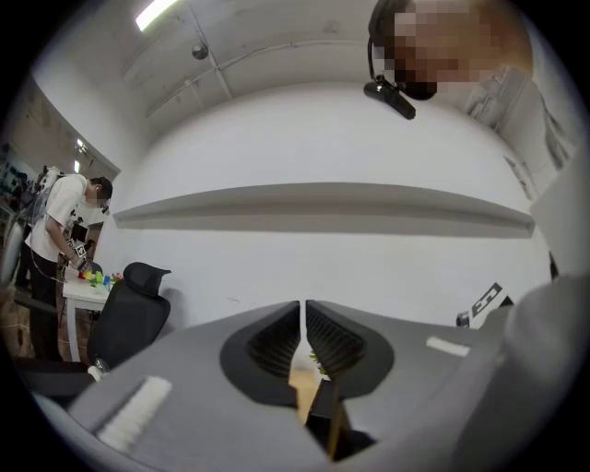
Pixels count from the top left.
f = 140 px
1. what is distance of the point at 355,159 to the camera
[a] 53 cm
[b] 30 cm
a
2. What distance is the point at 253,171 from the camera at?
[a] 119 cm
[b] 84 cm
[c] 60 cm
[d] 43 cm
c
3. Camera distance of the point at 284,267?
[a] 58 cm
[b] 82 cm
a
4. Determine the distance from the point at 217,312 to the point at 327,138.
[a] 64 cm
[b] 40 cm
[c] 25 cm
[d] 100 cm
d
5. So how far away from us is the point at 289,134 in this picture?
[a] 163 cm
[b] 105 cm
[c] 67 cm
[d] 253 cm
c
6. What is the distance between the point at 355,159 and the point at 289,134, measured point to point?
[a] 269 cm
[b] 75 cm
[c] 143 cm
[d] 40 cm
d
